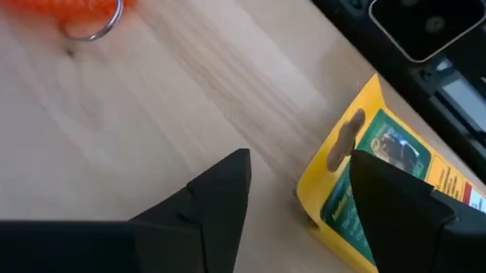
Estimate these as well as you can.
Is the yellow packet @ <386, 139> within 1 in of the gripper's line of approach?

No

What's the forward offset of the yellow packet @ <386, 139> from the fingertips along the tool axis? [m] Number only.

0.020

